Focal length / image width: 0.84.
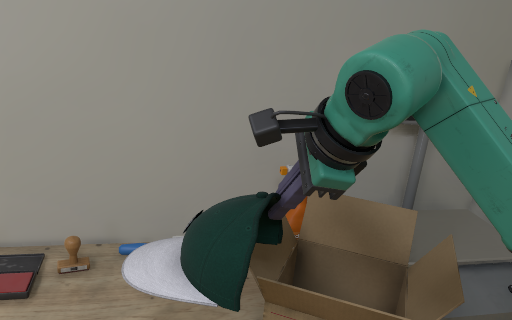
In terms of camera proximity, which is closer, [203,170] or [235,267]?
[235,267]

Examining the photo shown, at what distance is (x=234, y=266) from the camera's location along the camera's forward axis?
1.350 ft

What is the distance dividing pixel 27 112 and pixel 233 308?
67.5 centimetres

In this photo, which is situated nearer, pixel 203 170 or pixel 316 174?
pixel 316 174

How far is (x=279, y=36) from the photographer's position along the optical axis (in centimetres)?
93.7

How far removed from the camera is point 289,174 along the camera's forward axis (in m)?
0.50

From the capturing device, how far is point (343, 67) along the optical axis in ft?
1.16

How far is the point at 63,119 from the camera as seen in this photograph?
0.89 meters

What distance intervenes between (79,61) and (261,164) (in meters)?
0.45

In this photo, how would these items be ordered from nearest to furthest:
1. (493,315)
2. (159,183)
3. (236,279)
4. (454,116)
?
(454,116) < (236,279) < (493,315) < (159,183)

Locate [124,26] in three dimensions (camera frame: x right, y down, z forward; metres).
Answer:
(-0.261, -0.265, 0.860)

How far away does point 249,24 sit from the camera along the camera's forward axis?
91.4 centimetres

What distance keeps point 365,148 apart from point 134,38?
2.072 ft

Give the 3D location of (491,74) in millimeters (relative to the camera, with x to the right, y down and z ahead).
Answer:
(592, -215, 1091)

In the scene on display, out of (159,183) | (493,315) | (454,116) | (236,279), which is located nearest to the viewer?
(454,116)

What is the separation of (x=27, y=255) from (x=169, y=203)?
0.32m

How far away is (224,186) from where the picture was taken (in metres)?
1.03

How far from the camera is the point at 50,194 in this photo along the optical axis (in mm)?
941

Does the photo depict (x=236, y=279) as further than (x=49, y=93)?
No

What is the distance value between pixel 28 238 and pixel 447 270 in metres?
0.85

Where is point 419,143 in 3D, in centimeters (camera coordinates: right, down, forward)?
(39.8, -4.0, 105.7)

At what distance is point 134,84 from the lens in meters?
0.90

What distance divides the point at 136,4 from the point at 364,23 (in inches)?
19.36
